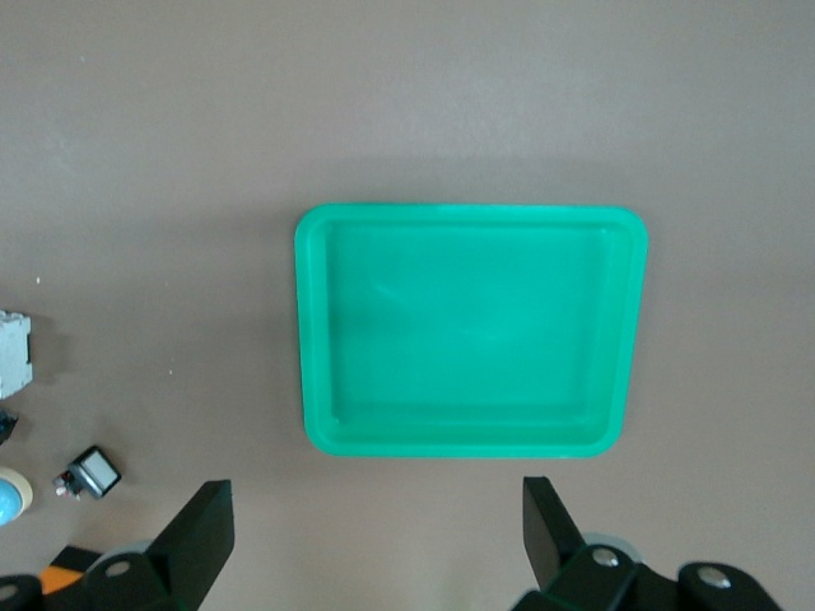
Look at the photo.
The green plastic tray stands 2.6 centimeters high.
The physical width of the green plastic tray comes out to 33.5 centimeters.
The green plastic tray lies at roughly 51.5 centimeters from the camera.
